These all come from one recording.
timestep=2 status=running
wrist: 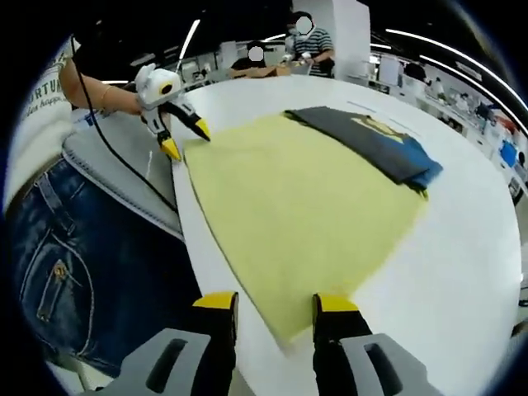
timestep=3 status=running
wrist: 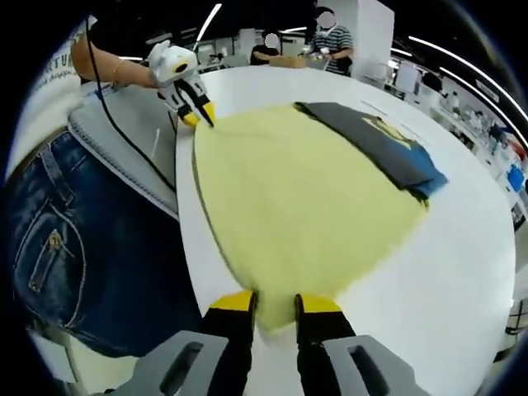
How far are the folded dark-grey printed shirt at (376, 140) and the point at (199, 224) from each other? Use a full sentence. The Euclidean distance from the folded dark-grey printed shirt at (376, 140) to the point at (199, 224) measures 11.5 in.
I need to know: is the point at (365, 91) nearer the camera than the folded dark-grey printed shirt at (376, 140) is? Nope
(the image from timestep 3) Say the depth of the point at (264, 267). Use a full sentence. The photo places the point at (264, 267) at a depth of 5.2 in.
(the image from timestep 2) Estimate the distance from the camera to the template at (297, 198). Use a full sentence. The template at (297, 198) is at a depth of 7.2 in.
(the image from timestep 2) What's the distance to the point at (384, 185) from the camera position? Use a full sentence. From the lens, the point at (384, 185) is about 7.2 in away.
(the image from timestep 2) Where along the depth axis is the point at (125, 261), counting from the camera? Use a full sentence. Looking through the camera, the point at (125, 261) is about 4.6 in away.
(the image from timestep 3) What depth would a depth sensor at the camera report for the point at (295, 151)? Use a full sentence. Seen from the camera, the point at (295, 151) lies at a depth of 8.8 in.
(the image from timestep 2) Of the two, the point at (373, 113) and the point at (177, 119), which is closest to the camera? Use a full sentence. Between the point at (373, 113) and the point at (177, 119), the one closer to the camera is the point at (373, 113).
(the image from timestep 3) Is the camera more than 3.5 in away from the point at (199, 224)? Yep
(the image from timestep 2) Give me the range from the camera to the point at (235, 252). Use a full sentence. The estimated depth of the point at (235, 252) from the camera is 5.9 in.
